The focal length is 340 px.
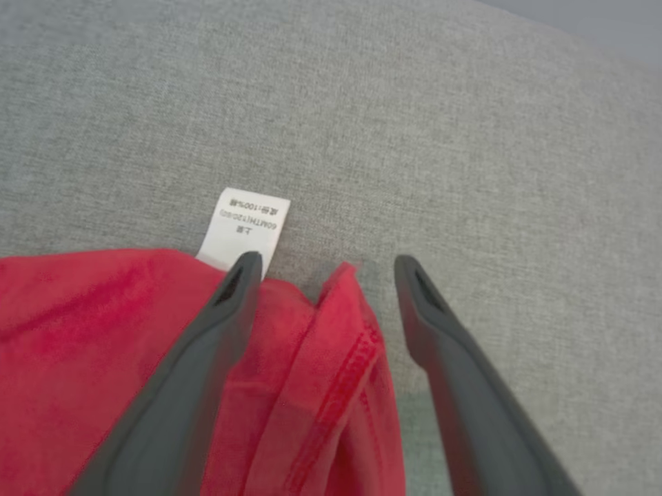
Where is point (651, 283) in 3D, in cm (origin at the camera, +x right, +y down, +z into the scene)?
(15.0, 1.7, 15.2)

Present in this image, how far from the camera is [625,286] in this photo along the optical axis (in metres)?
0.15

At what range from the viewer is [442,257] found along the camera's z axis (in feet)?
0.43

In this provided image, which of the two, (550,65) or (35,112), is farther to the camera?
(550,65)

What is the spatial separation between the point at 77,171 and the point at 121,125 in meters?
0.02

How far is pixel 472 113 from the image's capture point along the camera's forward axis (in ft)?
0.49

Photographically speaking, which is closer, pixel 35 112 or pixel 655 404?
pixel 35 112

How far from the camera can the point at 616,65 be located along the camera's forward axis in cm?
18.0

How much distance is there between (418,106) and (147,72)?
0.362 ft

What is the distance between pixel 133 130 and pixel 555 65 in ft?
0.66

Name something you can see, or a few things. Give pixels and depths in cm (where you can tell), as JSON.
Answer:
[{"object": "hem", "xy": [343, 373]}, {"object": "label", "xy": [246, 223], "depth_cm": 12.0}]

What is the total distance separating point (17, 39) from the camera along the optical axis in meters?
0.12

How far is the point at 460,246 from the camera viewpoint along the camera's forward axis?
0.443 feet

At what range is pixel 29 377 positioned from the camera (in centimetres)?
10.0

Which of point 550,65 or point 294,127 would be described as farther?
point 550,65

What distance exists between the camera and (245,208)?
120mm

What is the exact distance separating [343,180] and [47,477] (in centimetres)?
13.7

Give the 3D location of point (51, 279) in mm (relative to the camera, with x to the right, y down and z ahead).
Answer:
(-87, 10, 102)
